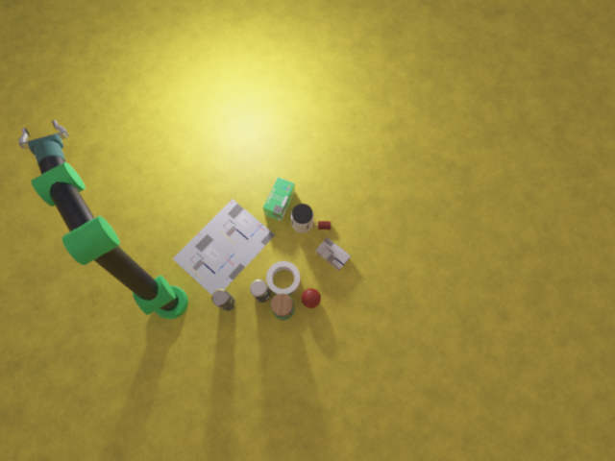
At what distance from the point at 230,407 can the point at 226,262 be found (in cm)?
46.3

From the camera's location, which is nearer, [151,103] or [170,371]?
[170,371]

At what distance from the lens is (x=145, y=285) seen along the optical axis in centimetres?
106.9

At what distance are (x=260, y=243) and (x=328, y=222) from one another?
24.9 cm

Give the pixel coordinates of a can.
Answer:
[223,300]

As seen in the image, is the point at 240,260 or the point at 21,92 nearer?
the point at 240,260

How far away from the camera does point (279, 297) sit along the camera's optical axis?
120.8 cm

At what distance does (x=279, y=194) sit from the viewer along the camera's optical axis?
4.494 ft

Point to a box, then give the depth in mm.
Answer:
(332, 254), 1345 mm

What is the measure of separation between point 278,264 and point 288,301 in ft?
0.51

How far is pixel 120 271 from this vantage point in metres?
0.98

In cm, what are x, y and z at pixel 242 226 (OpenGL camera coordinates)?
(-23.2, 1.5, -140.7)

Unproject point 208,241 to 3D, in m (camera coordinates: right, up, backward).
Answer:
(-0.351, -0.039, -1.387)

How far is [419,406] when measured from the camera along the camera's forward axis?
122.8 centimetres

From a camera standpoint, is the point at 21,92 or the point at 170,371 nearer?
the point at 170,371

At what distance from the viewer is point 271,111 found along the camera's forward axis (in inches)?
61.40

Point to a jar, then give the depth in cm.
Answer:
(302,218), 130.6 cm

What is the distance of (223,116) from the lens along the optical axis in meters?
1.55

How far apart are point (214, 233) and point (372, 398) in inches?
29.83

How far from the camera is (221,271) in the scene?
135.4 centimetres
